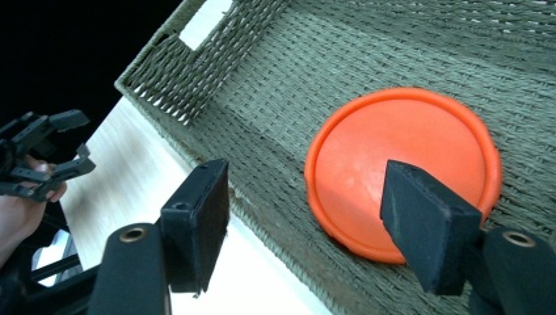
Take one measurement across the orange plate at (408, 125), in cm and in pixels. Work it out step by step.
Real span ~ 14.9 cm
Opposite edges: (314, 215), (483, 125)
Apparent span = sqrt((483 - 314)**2 + (215 - 125)**2) = 191 px
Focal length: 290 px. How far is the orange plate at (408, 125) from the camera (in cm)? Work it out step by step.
Depth = focal length * real span / apparent span = 290 * 14.9 / 191 = 22.6 cm
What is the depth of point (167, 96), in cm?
35.9
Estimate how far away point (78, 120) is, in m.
0.40
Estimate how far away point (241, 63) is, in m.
0.40
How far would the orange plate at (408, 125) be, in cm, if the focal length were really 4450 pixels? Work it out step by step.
Depth = focal length * real span / apparent span = 4450 * 14.9 / 191 = 347.1 cm
